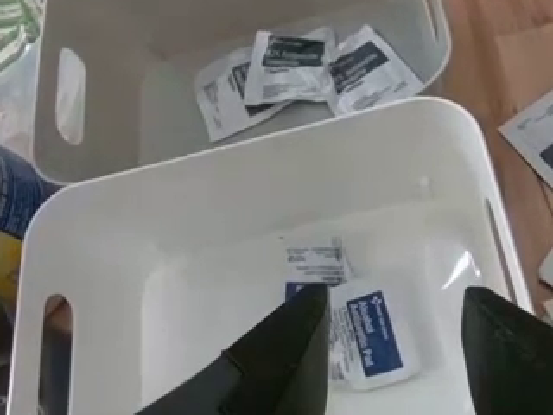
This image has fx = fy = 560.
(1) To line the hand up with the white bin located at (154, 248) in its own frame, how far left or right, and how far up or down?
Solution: Left by 11.6cm, then down by 5.8cm
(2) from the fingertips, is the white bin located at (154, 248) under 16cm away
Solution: No
